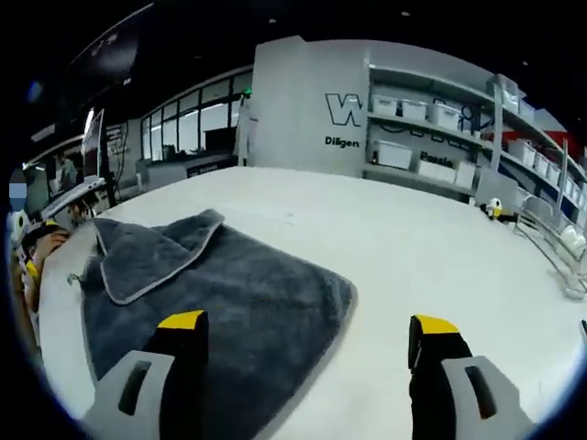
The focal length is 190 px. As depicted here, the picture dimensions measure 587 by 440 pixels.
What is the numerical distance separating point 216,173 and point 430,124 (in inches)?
77.26

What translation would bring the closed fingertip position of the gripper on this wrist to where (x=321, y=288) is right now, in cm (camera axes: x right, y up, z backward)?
(1.2, -1.8, -9.7)

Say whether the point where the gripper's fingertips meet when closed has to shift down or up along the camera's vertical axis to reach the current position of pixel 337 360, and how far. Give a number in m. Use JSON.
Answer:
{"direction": "down", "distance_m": 0.066}

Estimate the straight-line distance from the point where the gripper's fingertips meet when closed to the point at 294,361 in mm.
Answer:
66

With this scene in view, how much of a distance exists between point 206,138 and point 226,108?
2.466 feet

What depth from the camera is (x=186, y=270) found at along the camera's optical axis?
0.235 meters

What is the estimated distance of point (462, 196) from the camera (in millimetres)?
1836

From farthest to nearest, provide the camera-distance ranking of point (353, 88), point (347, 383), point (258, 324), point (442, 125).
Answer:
1. point (353, 88)
2. point (442, 125)
3. point (258, 324)
4. point (347, 383)

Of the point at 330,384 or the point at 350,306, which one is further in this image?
the point at 350,306

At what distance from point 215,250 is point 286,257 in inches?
4.61

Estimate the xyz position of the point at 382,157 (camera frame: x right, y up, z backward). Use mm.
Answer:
(896, 788, -1927)

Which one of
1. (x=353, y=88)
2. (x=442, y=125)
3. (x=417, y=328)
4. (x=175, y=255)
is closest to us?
(x=417, y=328)

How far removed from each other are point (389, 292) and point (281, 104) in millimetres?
2829

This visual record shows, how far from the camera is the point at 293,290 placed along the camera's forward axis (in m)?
0.222

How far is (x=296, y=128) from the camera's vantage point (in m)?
2.458

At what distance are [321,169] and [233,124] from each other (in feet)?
7.118

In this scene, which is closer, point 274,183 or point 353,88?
point 274,183

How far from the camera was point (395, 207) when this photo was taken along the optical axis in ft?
1.752

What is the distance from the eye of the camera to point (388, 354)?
145 mm

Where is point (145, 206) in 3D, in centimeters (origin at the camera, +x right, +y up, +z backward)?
(-53.2, 7.1, -49.3)

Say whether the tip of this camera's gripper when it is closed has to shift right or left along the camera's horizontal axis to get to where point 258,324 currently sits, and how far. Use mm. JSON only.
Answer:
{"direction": "left", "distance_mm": 56}

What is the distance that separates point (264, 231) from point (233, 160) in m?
2.548

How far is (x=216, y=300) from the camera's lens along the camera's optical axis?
19.6 centimetres

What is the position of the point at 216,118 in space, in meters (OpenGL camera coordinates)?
(-1.834, 2.339, -3.373)

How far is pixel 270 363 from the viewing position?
0.447ft

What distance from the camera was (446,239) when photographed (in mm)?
358
